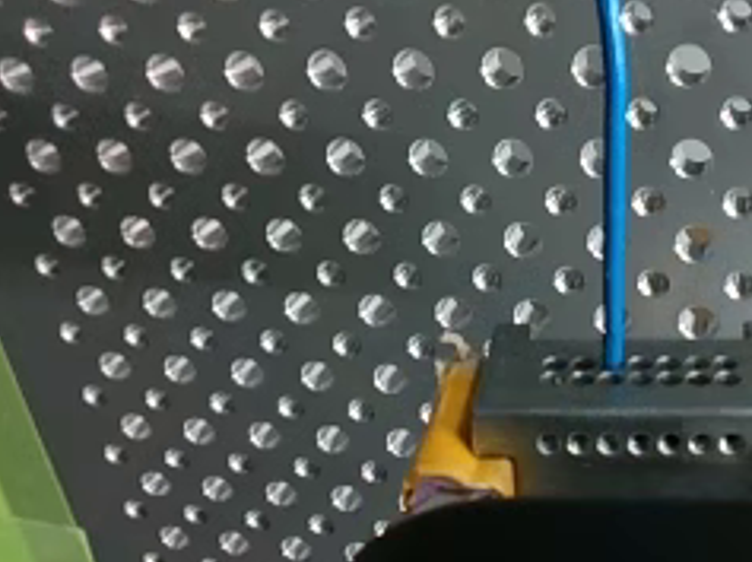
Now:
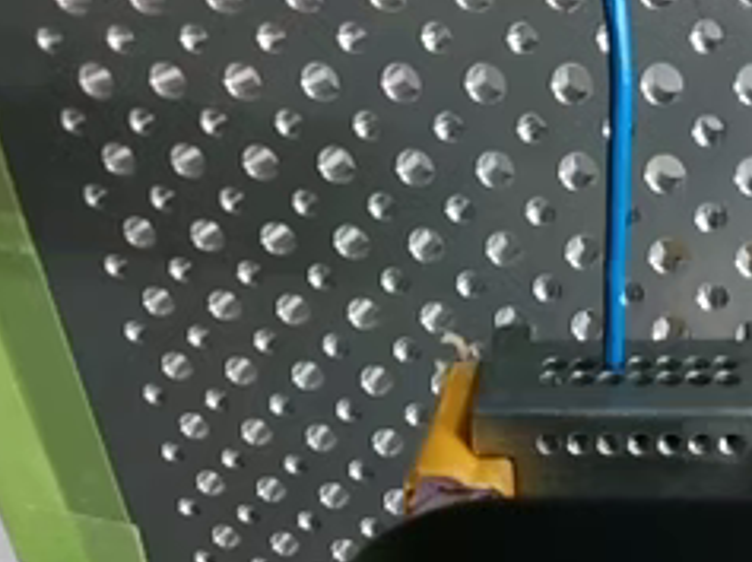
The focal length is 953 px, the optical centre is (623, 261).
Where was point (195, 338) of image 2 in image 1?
[131, 337]
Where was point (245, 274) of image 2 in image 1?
[179, 271]
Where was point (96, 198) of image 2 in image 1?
[24, 197]
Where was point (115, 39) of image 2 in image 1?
[34, 32]
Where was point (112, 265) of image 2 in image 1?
[44, 265]
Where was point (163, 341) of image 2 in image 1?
[99, 341]
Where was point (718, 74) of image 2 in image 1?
[650, 56]
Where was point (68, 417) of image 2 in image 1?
[7, 421]
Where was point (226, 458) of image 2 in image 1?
[170, 458]
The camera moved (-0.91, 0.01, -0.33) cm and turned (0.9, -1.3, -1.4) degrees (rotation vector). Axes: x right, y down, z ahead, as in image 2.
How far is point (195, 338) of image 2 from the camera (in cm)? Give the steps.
Match in image 1: (131, 337)
Lens distortion: small
With the camera's turn undone = (131, 337) rotated by (-0.9, 1.3, 1.4) degrees = (156, 339)
Shift in x = 156 − 195 = -39 px
Pixels from centre = 156 − 623 = -467 px
Depth = (focal length × move right − pixels from centre × move ahead) ÷ shift = (953 × (-0.91) − (-467) × (-0.33)) ÷ (-39) = (-867.23 − 154.11) ÷ (-39) = -1021.34 ÷ (-39) = 26.2 cm
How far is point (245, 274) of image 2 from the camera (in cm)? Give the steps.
Match in image 1: (179, 271)
Lens distortion: small
With the camera's turn undone = (179, 271) rotated by (-0.9, 1.3, 1.4) degrees = (205, 275)
Shift in x = 205 − 245 = -40 px
Pixels from centre = 205 − 623 = -418 px
Depth = (focal length × move right − pixels from centre × move ahead) ÷ shift = (953 × (-0.91) − (-418) × (-0.33)) ÷ (-40) = (-867.23 − 137.94) ÷ (-40) = -1005.17 ÷ (-40) = 25.1 cm
